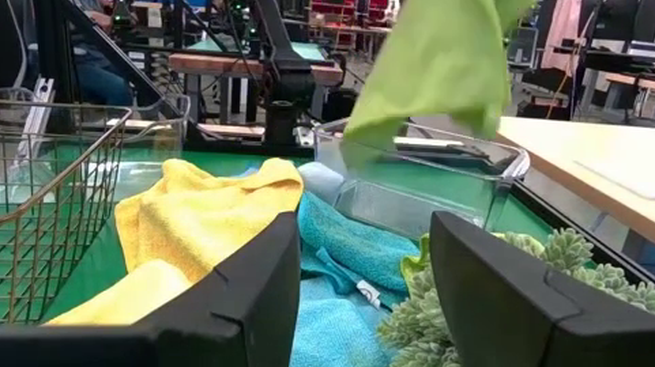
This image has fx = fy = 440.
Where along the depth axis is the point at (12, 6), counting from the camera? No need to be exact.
The depth is 247 cm.
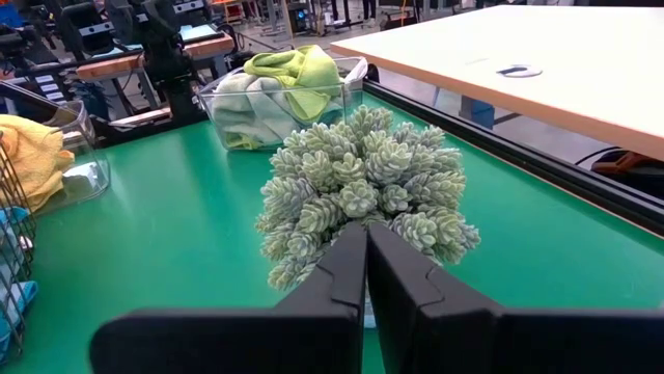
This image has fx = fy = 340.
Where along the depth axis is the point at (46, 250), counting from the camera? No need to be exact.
The depth is 39 cm.
